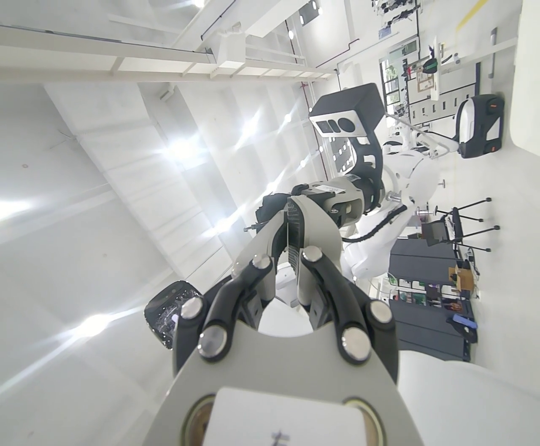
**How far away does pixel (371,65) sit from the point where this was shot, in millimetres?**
5747 millimetres or so.

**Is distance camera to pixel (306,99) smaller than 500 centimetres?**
no

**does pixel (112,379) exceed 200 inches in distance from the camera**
no

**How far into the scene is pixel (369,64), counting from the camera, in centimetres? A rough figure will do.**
It's 578 centimetres away.

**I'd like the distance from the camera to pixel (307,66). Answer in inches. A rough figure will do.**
That's 257 inches.

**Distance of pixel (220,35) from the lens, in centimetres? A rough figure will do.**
426 centimetres, roughly.

